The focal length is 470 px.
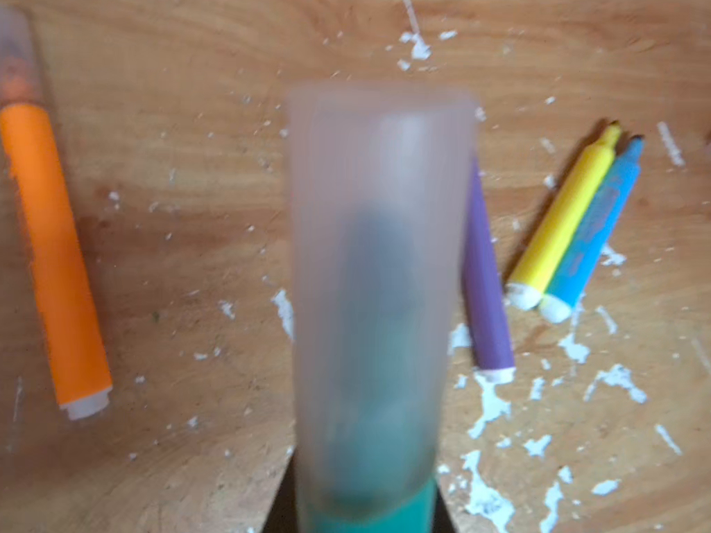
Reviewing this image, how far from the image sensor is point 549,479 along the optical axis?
0.731 feet

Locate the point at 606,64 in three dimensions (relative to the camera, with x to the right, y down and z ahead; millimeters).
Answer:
(153, -116, 275)

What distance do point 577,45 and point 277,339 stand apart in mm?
236

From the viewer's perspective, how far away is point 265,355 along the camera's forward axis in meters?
0.184

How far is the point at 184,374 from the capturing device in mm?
174

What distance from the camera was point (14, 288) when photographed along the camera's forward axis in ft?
0.516

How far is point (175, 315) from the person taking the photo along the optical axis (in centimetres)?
17.4

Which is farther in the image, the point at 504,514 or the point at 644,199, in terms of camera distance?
the point at 644,199

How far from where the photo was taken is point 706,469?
257 millimetres

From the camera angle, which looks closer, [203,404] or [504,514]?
[203,404]

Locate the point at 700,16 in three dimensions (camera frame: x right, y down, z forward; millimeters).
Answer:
(245, -167, 316)

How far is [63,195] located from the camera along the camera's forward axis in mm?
155

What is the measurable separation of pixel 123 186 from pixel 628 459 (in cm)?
25.5

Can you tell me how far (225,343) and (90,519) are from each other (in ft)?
0.210

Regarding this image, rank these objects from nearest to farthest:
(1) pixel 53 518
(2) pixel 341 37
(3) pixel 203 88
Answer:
1. (1) pixel 53 518
2. (3) pixel 203 88
3. (2) pixel 341 37

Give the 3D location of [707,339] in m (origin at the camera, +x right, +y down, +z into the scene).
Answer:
(0.195, 0.036, 0.271)

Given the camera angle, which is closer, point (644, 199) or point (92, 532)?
point (92, 532)

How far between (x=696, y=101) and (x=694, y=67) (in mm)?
25

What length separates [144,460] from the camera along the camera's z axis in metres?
0.167

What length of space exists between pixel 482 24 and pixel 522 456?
0.665 ft

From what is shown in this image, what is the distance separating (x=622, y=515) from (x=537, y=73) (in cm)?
20.9

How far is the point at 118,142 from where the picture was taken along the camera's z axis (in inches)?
6.82

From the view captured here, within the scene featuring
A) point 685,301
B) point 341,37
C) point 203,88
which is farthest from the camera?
point 685,301
